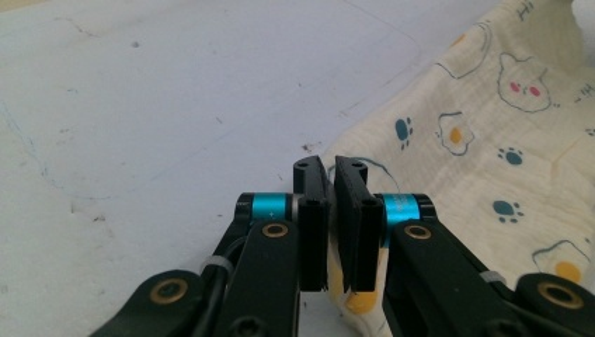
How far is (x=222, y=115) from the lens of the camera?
194mm

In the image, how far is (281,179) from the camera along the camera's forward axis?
17.1 centimetres

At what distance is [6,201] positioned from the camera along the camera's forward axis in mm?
147

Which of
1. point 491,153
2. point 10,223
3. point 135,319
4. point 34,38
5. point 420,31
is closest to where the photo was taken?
point 135,319

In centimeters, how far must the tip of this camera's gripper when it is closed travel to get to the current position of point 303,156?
7.1

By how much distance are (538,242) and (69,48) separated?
0.32 meters

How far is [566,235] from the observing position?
163mm

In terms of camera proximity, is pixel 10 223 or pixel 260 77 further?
pixel 260 77

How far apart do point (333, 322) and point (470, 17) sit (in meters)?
0.33

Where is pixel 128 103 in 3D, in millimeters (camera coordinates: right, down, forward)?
(-107, -41, 192)

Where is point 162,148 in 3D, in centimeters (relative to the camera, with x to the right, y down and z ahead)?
(-7.8, -1.2, 17.5)

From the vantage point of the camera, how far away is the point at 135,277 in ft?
0.44

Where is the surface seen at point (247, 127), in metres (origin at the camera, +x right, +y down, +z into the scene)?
(-0.031, -0.026, 0.191)

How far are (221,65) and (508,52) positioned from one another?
21.4 cm

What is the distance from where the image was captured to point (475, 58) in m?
0.21

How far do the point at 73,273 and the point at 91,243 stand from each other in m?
0.01

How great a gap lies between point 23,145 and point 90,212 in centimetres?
6.3

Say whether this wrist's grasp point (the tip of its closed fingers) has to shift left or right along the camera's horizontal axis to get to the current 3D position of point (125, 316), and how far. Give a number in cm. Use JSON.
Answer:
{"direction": "left", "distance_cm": 3.8}

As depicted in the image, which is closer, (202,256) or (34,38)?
(202,256)

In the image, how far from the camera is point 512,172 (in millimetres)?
187

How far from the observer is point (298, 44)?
25.0 centimetres

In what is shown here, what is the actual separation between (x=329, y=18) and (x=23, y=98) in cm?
23.8

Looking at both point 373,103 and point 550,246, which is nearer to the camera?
point 550,246

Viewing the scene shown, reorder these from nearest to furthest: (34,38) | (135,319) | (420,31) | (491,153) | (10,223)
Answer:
(135,319) → (10,223) → (491,153) → (34,38) → (420,31)

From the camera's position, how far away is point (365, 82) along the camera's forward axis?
0.758 feet

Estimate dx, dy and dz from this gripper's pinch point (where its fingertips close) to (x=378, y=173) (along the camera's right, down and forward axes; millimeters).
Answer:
(30, -5, 37)

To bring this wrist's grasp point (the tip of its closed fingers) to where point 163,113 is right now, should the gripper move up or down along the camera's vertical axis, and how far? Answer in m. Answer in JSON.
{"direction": "up", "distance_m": 0.042}
